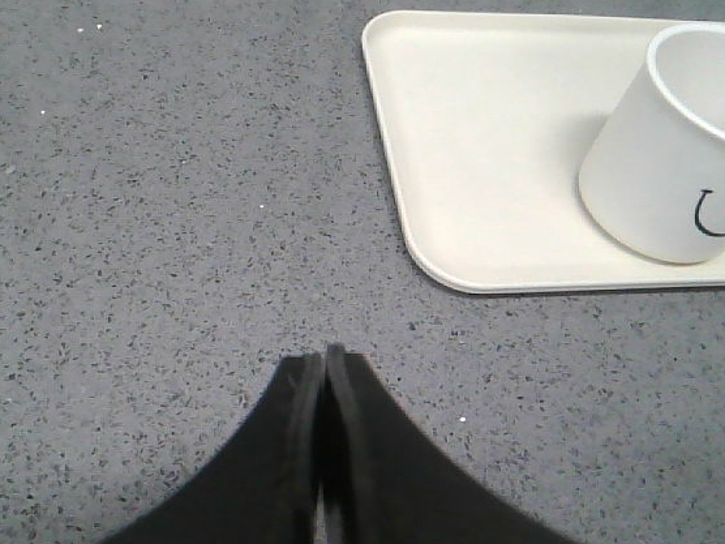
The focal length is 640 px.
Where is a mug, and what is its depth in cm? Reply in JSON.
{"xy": [657, 174], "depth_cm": 30.3}
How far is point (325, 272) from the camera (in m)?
0.315
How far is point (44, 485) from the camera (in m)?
0.244
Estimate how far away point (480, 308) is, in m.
0.313
